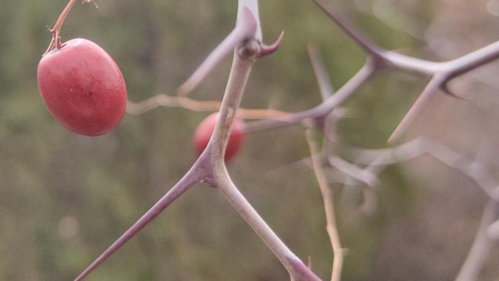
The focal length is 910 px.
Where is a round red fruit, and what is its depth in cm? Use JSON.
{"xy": [82, 87], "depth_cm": 13.1}
